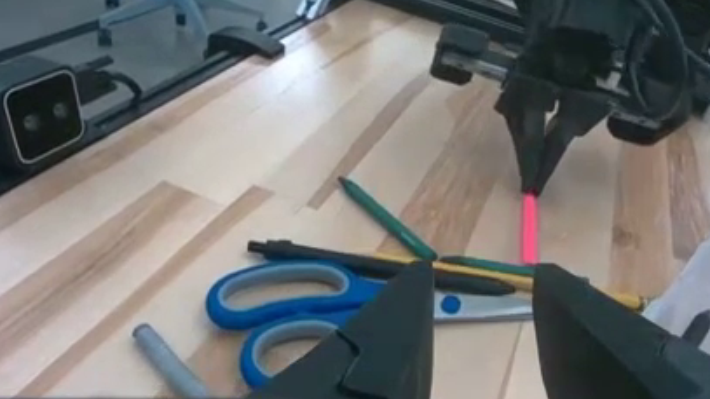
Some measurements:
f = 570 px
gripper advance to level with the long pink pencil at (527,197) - 27.2 centimetres
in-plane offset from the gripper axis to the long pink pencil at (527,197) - 5.7 centimetres right, 9.1 centimetres down
